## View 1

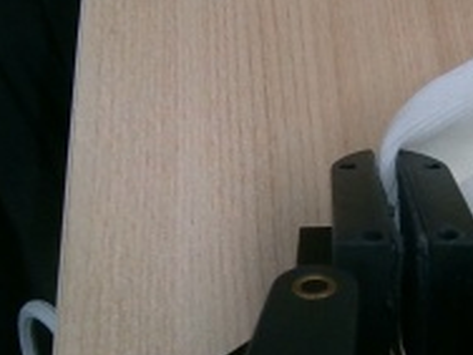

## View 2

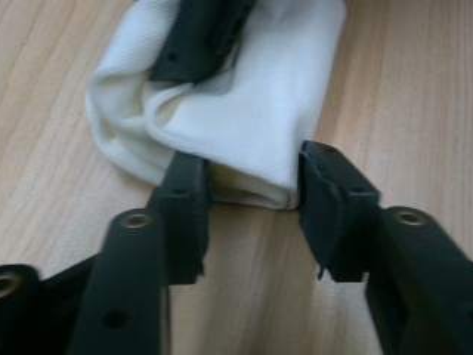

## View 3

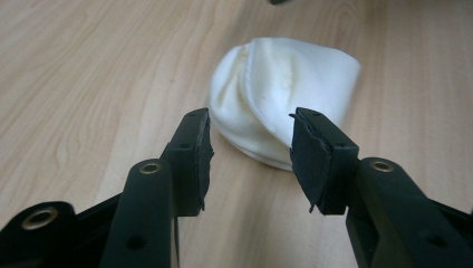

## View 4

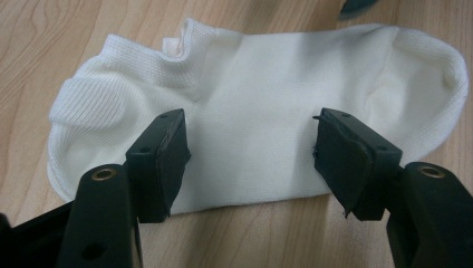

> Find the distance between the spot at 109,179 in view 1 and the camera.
Estimated at 119 mm.
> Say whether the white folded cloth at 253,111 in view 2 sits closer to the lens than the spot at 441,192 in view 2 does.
Yep
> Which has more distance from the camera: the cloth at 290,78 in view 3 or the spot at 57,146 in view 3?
The spot at 57,146 in view 3, it's more distant.
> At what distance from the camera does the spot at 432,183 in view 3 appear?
Estimated at 141 mm.
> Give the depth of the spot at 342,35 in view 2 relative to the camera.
The depth is 144 mm.
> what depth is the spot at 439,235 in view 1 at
70 mm or so.
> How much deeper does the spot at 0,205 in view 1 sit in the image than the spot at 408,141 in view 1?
62 mm more distance.
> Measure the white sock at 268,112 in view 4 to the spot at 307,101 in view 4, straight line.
Just about 18 mm.
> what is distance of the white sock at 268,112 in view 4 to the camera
I'd say 102 mm.
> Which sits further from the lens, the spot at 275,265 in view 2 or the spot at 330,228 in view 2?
The spot at 275,265 in view 2, it's more distant.
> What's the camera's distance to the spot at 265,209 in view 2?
I'd say 110 mm.
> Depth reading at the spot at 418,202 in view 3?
The depth is 53 mm.
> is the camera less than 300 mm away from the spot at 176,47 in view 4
Yep
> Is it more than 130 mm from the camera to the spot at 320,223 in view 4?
Nope
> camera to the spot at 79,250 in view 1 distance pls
Depth: 114 mm.
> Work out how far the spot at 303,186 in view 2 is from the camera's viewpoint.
The spot at 303,186 in view 2 sits about 93 mm away.
